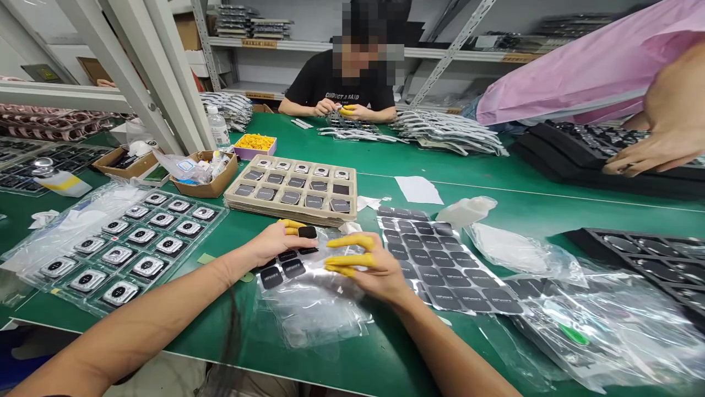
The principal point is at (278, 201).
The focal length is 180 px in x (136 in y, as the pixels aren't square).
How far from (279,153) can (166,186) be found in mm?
442

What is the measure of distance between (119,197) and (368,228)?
64.7 centimetres

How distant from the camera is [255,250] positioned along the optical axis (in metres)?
0.294

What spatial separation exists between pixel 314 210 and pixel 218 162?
31.5 centimetres

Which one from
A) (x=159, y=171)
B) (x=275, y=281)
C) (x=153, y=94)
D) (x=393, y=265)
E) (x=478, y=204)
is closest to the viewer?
(x=393, y=265)

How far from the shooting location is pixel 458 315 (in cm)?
29.5

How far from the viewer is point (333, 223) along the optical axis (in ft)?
1.297

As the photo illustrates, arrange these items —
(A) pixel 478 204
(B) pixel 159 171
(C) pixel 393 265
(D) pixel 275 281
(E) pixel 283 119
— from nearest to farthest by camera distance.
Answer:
(C) pixel 393 265 < (D) pixel 275 281 < (A) pixel 478 204 < (B) pixel 159 171 < (E) pixel 283 119

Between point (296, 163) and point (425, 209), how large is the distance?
38.9cm

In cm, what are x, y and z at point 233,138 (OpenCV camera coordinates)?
(-21.1, -38.8, 81.4)

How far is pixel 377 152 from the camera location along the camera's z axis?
2.290ft

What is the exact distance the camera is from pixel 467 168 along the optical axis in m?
0.658

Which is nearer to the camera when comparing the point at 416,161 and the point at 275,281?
the point at 275,281

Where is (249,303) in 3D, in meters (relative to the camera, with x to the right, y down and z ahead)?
(-0.051, 0.227, 0.296)

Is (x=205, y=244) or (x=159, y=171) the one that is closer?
(x=205, y=244)

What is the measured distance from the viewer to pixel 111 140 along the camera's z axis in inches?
25.44

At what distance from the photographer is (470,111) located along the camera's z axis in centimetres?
87.5

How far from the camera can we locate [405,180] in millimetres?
560

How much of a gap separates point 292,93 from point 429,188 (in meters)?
0.846

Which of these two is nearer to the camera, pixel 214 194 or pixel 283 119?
pixel 214 194

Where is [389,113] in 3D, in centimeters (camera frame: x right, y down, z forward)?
(52.9, -56.4, 84.3)

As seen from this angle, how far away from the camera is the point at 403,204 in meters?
0.486

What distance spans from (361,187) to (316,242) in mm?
337
